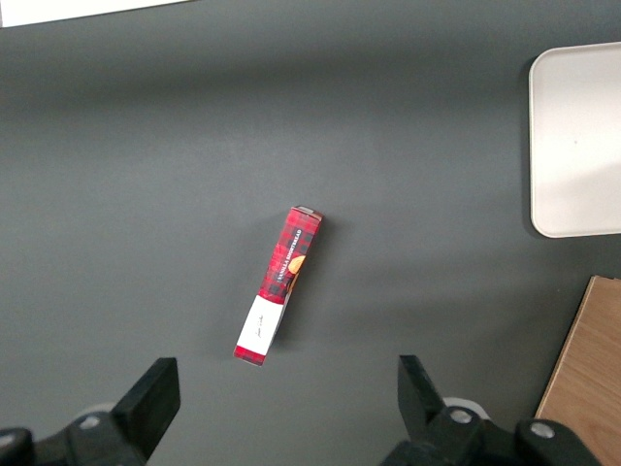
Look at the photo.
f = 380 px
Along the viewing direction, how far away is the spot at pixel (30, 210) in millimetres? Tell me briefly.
That's 564 millimeters.
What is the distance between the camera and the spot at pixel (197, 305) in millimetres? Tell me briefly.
I'd say 573 millimeters.
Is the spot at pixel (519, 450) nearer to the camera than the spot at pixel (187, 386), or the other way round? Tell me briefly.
Looks like the spot at pixel (519, 450).
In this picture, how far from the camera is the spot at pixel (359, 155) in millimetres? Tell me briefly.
Maybe 540 millimeters.
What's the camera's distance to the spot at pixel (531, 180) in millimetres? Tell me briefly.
It's about 535 millimeters away.
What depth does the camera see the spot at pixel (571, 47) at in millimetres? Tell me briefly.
It's 511 millimeters away.
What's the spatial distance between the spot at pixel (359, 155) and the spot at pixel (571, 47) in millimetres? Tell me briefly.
320 millimeters
